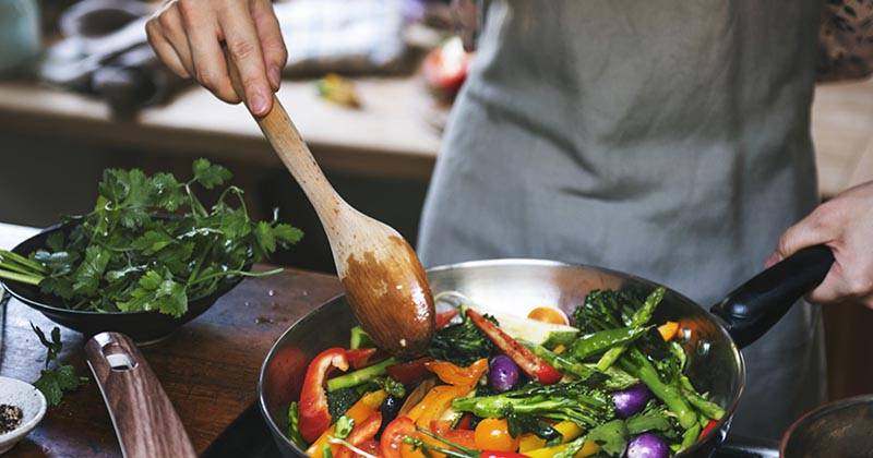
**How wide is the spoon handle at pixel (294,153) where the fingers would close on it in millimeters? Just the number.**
18

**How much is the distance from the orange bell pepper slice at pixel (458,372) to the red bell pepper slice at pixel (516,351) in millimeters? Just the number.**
38

